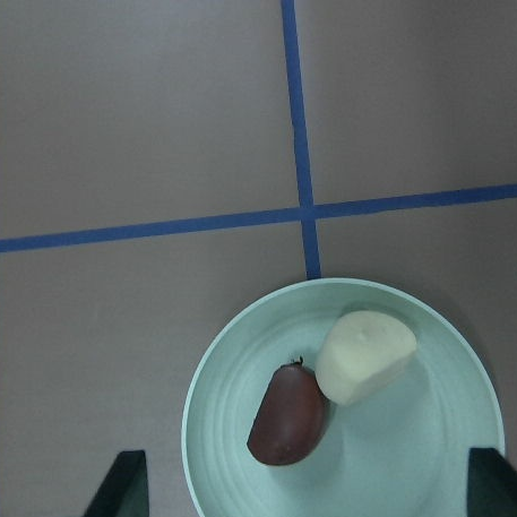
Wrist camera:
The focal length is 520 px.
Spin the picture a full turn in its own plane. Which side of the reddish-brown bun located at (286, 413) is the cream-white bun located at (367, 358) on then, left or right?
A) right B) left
A

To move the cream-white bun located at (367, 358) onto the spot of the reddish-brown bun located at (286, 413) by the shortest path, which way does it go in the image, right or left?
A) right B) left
B

